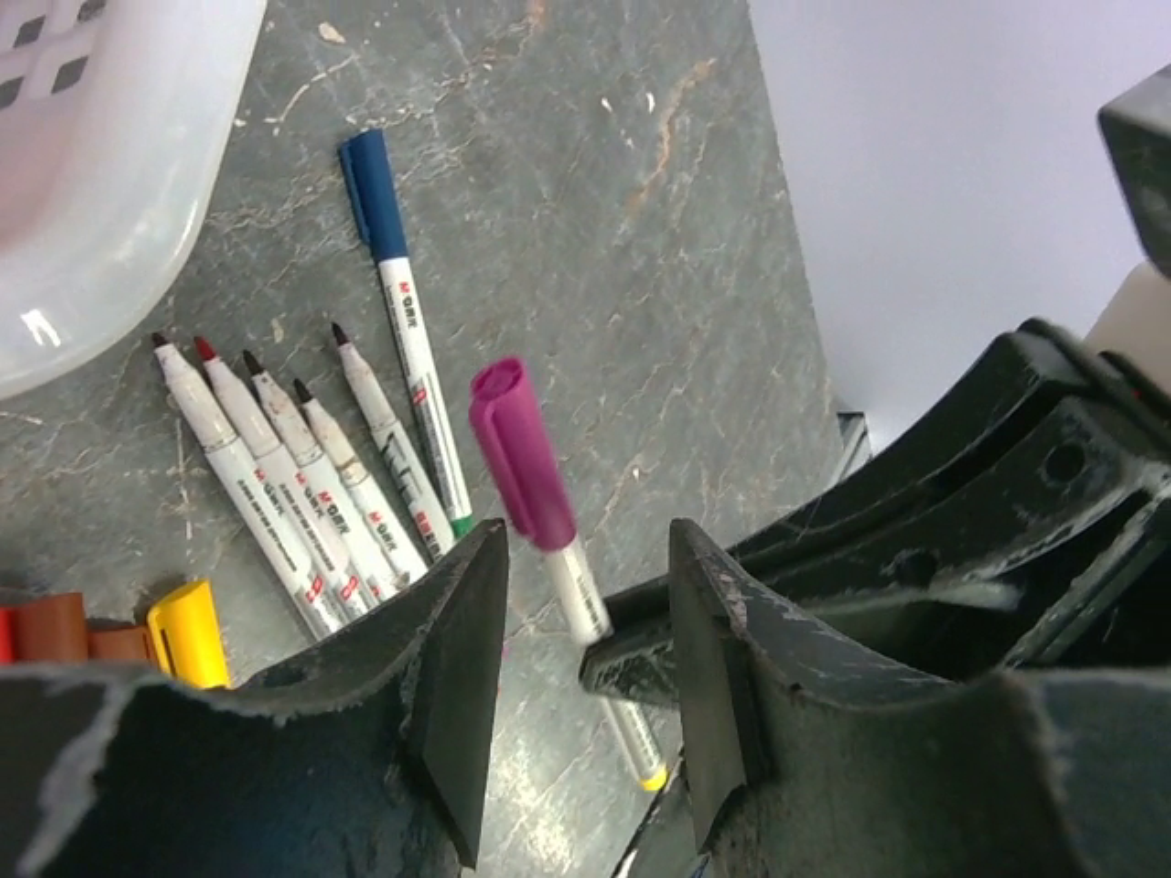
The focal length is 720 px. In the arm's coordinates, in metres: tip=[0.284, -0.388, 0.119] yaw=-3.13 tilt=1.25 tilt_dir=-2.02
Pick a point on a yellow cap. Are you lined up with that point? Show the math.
Yellow cap: pixel (185, 630)
Where the gripper would land if lowered vertically: (568, 530)
Gap right in the picture ≈ -0.035 m
Gap up in the picture ≈ -0.024 m
Picture right, in the arm's axes = (cos(yaw), sin(yaw)) = (cos(-3.13), sin(-3.13)) = (-1.000, -0.012)
Picture up, in the arm's axes = (-sin(yaw), cos(yaw)) = (0.012, -1.000)
Move = gap right * picture right + gap up * picture up = -0.035 * (-1.000, -0.012) + (-0.024) * (0.012, -1.000) = (0.035, 0.024) m
Goal = tip + move = (0.284, -0.388) + (0.035, 0.024) = (0.319, -0.364) m
Length of the move = sqrt(0.035^2 + 0.024^2) = 0.042 m
Lined up (within 0.02 m)? 0.042 >= 0.02, so no
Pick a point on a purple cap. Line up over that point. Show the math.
Purple cap: pixel (505, 410)
Where the gripper would land if lowered vertically: (568, 530)
Gap right in the picture ≈ -0.024 m
Gap up in the picture ≈ 0.022 m
Picture right, in the arm's axes = (cos(yaw), sin(yaw)) = (cos(-3.13), sin(-3.13)) = (-1.000, -0.012)
Picture up, in the arm's axes = (-sin(yaw), cos(yaw)) = (0.012, -1.000)
Move = gap right * picture right + gap up * picture up = -0.024 * (-1.000, -0.012) + 0.022 * (0.012, -1.000) = (0.024, -0.022) m
Goal = tip + move = (0.284, -0.388) + (0.024, -0.022) = (0.308, -0.410) m
Length of the move = sqrt(0.024^2 + (-0.022)^2) = 0.033 m
Lined up to begin with (within 0.02 m)? 0.033 >= 0.02, so no
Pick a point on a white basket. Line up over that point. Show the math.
White basket: pixel (119, 90)
Where the gripper would land if lowered vertically: (568, 530)
Gap right in the picture ≈ -0.088 m
Gap up in the picture ≈ 0.055 m
Picture right, in the arm's axes = (cos(yaw), sin(yaw)) = (cos(-3.13), sin(-3.13)) = (-1.000, -0.012)
Picture up, in the arm's axes = (-sin(yaw), cos(yaw)) = (0.012, -1.000)
Move = gap right * picture right + gap up * picture up = -0.088 * (-1.000, -0.012) + 0.055 * (0.012, -1.000) = (0.089, -0.054) m
Goal = tip + move = (0.284, -0.388) + (0.089, -0.054) = (0.373, -0.442) m
Length of the move = sqrt(0.089^2 + (-0.054)^2) = 0.104 m
Lined up to begin with (within 0.02 m)? 0.104 >= 0.02, so no
